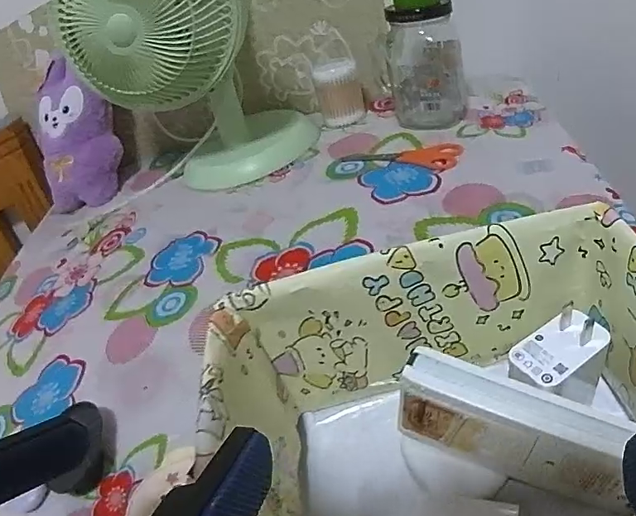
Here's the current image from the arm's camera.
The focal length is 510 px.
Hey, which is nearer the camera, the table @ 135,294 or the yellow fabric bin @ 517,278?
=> The yellow fabric bin.
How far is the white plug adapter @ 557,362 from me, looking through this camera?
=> 0.193 meters.
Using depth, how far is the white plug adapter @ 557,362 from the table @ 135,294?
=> 0.372 meters.
